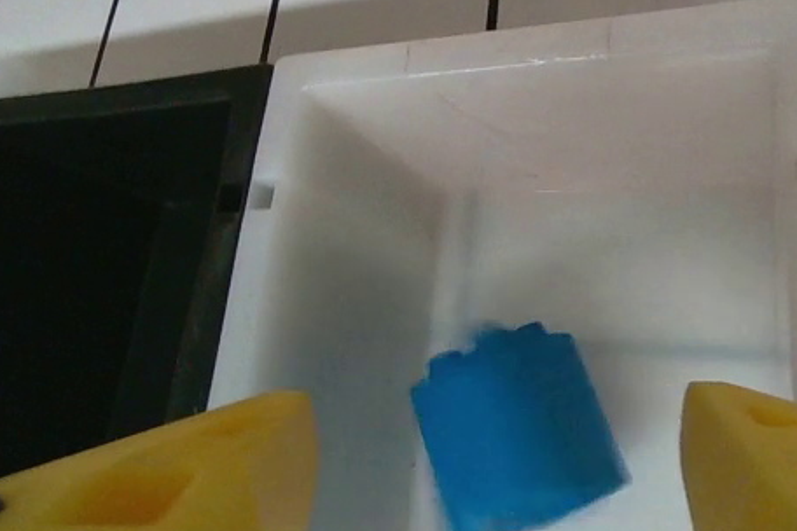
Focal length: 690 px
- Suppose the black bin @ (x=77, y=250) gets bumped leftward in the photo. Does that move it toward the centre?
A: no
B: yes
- A
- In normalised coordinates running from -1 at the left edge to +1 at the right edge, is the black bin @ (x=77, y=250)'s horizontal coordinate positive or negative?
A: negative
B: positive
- A
